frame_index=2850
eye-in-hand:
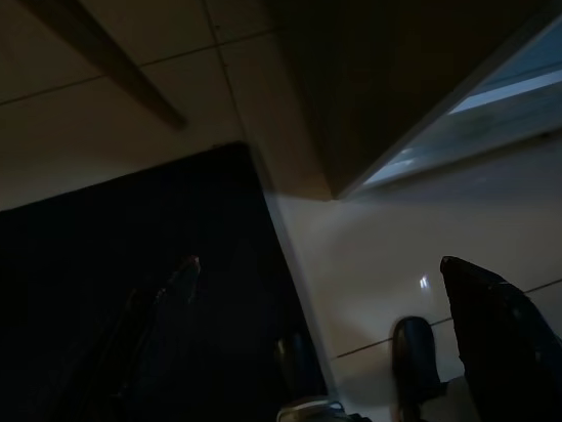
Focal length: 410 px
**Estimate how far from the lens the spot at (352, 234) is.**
It's roughly 690 mm from the lens.

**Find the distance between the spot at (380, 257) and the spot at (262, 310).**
Just about 215 mm.

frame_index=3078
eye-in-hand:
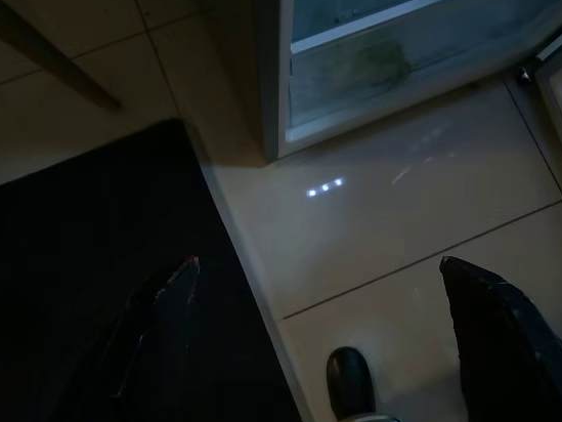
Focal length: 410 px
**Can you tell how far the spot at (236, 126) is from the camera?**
It's about 727 mm away.

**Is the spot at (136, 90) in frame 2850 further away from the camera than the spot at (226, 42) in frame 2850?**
No.

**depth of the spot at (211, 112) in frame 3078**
The depth is 731 mm.

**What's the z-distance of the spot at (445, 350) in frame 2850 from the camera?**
671 mm from the camera.

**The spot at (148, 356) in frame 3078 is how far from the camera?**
76 mm, roughly.

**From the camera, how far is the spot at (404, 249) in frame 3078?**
Depth: 694 mm.

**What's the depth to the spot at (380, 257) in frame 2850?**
Roughly 687 mm.

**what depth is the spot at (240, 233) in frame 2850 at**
681 mm from the camera.

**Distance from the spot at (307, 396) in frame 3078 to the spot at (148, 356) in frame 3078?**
Straight line: 643 mm.

